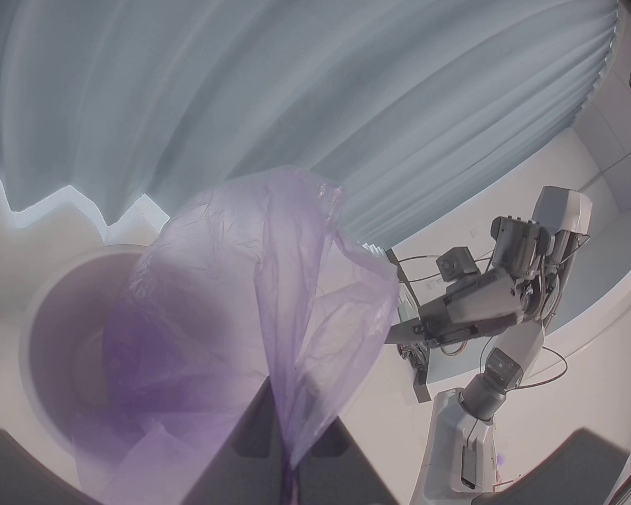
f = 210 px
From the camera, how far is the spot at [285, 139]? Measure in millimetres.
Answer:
485 mm.
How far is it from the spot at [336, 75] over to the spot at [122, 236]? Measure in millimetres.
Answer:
603 mm.
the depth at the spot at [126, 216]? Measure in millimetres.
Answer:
394 mm.
